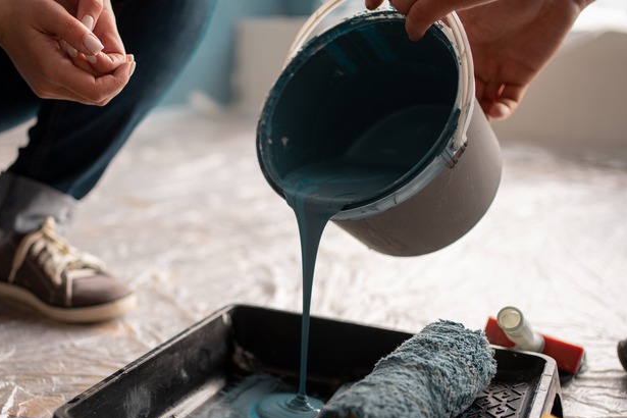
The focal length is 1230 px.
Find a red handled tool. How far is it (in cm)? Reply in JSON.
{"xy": [531, 341], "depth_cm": 125.5}
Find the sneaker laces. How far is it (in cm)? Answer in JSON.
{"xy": [55, 256], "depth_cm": 145.4}
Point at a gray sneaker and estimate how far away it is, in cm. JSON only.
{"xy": [49, 276], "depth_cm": 144.0}
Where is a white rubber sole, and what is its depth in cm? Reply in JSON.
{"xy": [54, 311], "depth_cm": 143.3}
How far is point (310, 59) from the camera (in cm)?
124.7
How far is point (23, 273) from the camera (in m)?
1.466
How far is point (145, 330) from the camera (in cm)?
142.0
